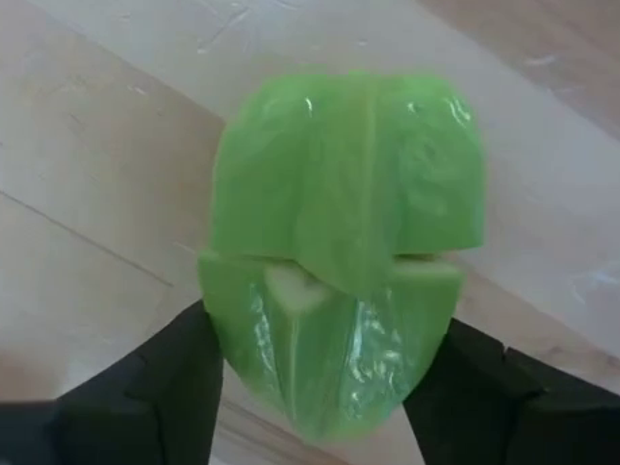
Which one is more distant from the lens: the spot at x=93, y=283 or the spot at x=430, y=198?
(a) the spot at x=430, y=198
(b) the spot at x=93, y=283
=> (b) the spot at x=93, y=283
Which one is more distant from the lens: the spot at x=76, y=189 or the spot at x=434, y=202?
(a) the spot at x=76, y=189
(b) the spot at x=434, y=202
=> (a) the spot at x=76, y=189
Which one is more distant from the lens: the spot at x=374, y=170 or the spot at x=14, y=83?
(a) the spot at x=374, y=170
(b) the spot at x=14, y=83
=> (b) the spot at x=14, y=83
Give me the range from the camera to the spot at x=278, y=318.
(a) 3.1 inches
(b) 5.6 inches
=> (a) 3.1 inches
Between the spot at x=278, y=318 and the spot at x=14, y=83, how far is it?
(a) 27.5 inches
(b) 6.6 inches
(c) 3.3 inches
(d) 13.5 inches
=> (c) 3.3 inches
